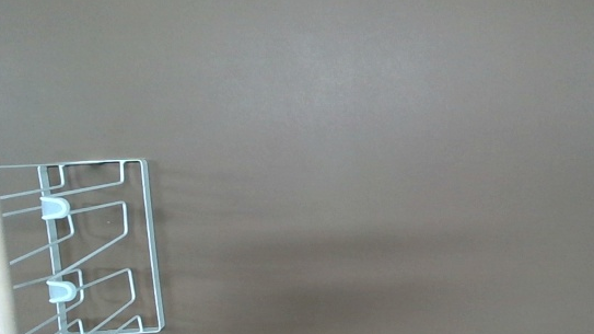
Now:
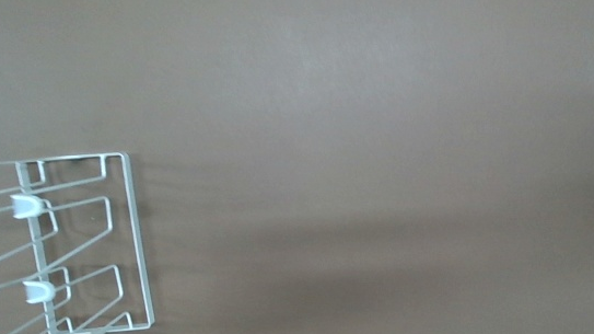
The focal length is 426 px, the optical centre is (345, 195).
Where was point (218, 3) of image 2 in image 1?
[240, 19]
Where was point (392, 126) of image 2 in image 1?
[403, 141]
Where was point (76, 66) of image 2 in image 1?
[100, 74]
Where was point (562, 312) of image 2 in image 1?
[565, 327]
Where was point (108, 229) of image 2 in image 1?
[124, 233]
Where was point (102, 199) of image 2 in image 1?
[119, 204]
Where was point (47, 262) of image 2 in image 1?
[62, 264]
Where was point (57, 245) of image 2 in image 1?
[72, 248]
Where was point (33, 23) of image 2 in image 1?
[61, 33]
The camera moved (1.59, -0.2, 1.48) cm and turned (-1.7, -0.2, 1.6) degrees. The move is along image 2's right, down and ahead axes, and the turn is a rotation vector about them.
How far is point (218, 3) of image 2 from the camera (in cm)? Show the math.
Match in image 1: (240, 19)
Lens distortion: small
Corrected for the turn = (240, 19) rotated by (1.7, 0.2, -1.6) degrees = (235, 7)
Shift in x = 235 − 218 = 17 px
Pixels from centre = 235 − 345 = -110 px
Depth = (focal length × move right − pixels from centre × move ahead) ÷ shift = (426 × 1.59 − (-110) × 1.48) ÷ 17 = (677.34 − (-162.8)) ÷ 17 = 840.14 ÷ 17 = 49.4 cm
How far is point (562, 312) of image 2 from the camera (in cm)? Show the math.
Match in image 1: (565, 327)
Lens distortion: small
Corrected for the turn = (565, 327) rotated by (1.7, 0.2, -1.6) degrees = (568, 307)
Shift in x = 568 − 562 = 6 px, too small to triangulate
Estimated depth ≈ 55.1 cm
